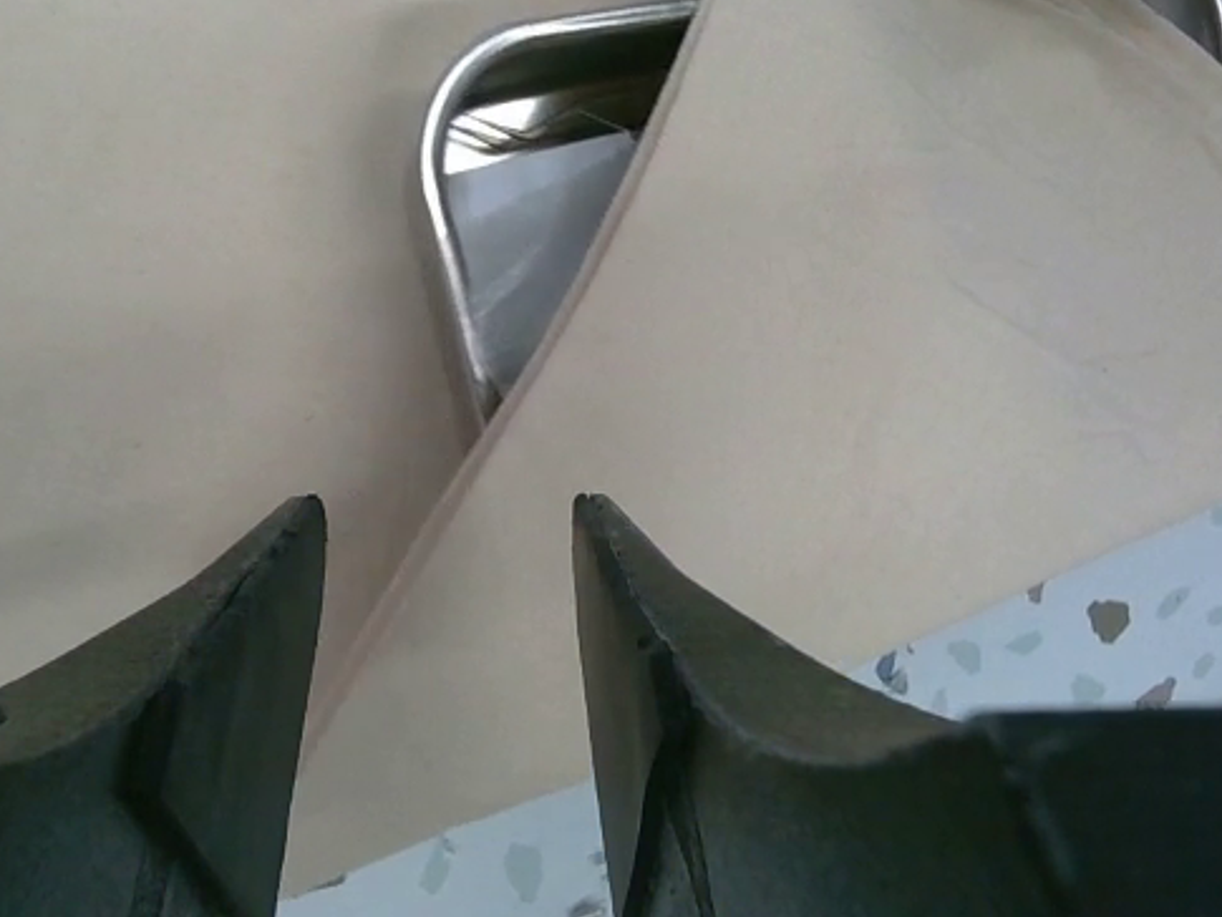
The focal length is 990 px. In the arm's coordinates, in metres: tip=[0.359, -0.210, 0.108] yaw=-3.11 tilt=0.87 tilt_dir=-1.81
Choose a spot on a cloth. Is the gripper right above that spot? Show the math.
Cloth: at (928, 323)
Going straight down, the gripper lands at: (346, 439)
Error right in the image ~ 0.144 m
Error up in the image ~ 0.029 m
Image right, in the arm's axes = (cos(yaw), sin(yaw)) = (cos(-3.11), sin(-3.11)) = (-1.000, -0.032)
Image up, in the arm's axes = (-sin(yaw), cos(yaw)) = (0.032, -1.000)
Move = error right * image right + error up * image up = 0.144 * (-1.000, -0.032) + 0.029 * (0.032, -1.000) = (-0.143, -0.034) m
Target = tip + move = (0.359, -0.210) + (-0.143, -0.034) = (0.216, -0.244) m
Length of the move = sqrt((-0.143)**2 + (-0.034)**2) = 0.147 m
Lined up (within 0.02 m)? 0.147 >= 0.02, so no
